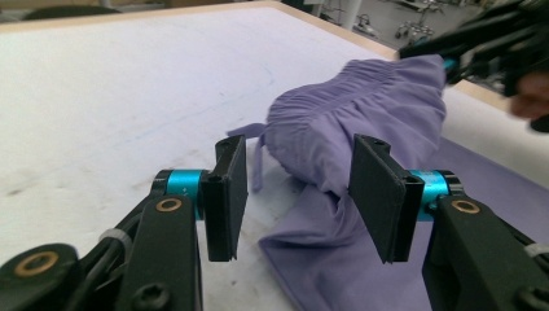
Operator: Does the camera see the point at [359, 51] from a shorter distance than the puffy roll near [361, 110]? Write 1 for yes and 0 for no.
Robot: 0
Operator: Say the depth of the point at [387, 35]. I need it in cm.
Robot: 287.5 centimeters
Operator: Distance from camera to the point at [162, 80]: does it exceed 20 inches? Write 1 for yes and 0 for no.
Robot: 0
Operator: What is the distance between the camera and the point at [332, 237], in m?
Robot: 0.137 meters
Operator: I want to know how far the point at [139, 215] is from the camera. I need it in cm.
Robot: 7.3 centimeters
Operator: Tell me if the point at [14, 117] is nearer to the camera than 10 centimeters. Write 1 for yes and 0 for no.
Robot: 0
